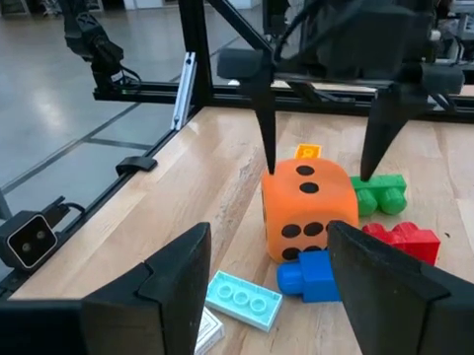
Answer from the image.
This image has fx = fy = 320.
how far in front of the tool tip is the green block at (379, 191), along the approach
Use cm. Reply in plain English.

Projected onto the approach axis, the distance from the fingertips to the green block at (379, 191) comes to 22.9 cm.

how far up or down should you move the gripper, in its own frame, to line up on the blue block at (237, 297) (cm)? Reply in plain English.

The TCP, moving up or down in the end effector's frame to center on the blue block at (237, 297), needs to go 13.9 cm down.

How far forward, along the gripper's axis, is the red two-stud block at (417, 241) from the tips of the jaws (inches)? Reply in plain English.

Looking down the gripper's axis, the fingertips are behind the red two-stud block at (417, 241) by 5.9 in.

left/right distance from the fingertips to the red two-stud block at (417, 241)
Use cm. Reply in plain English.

Relative to the jaws, the side-to-side position of the red two-stud block at (417, 241) is 15.0 cm right.

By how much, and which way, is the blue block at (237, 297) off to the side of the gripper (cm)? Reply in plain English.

The left/right gap between the gripper fingers and the blue block at (237, 297) measures 1.1 cm left.

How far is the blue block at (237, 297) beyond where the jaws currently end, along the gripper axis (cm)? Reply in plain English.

Along the tool axis, the blue block at (237, 297) sits beyond the tool tip by 12.8 cm.

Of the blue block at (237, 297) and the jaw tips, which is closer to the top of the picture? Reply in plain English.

The jaw tips are nearer the top of the picture than the blue block at (237, 297).

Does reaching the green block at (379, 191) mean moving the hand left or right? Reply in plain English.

Relative to the gripper, the green block at (379, 191) is on the right.

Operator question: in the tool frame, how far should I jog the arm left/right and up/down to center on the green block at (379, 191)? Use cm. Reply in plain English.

Aligning the claw with the green block at (379, 191) in the gripper's frame takes 14.6 cm right and 8.2 cm down.

